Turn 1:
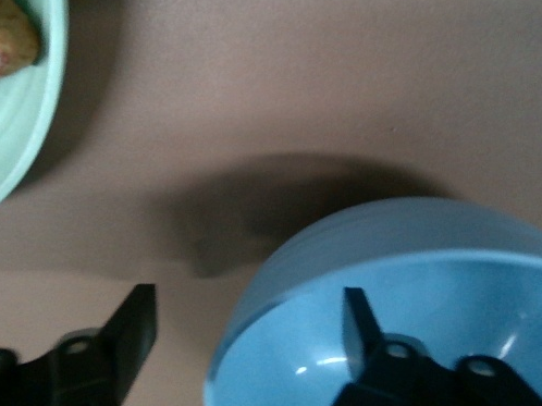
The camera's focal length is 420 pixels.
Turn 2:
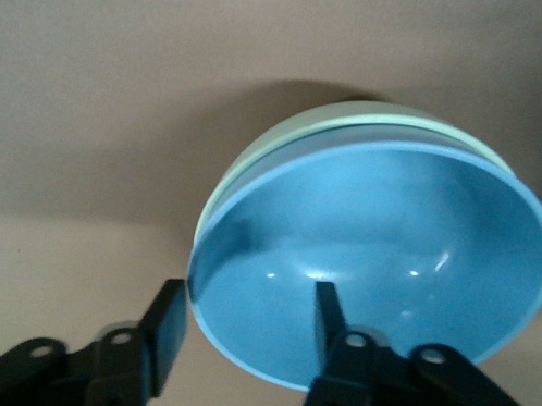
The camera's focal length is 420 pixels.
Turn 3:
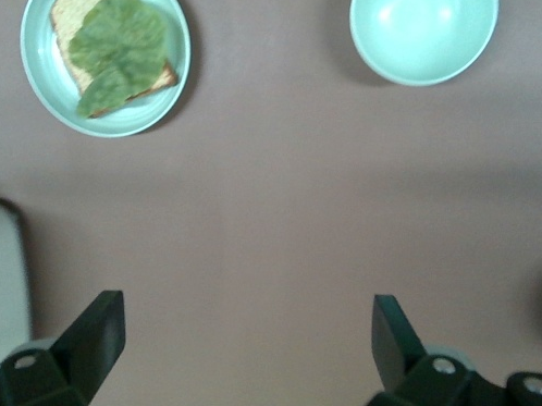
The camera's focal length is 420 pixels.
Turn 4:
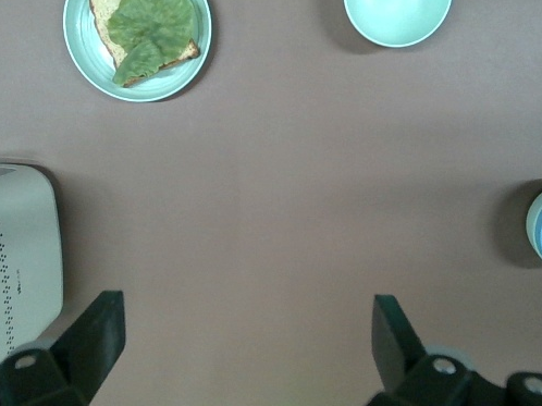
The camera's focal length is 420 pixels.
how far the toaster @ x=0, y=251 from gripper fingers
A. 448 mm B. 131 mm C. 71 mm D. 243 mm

A.

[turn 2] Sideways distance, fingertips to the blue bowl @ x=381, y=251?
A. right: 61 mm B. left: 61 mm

A.

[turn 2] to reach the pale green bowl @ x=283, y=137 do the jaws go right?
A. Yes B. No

A.

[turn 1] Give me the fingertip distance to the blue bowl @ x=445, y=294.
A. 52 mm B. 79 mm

B.

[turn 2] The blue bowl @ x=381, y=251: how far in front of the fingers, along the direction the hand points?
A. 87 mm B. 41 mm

B.

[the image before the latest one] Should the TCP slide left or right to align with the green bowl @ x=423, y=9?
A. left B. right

B.

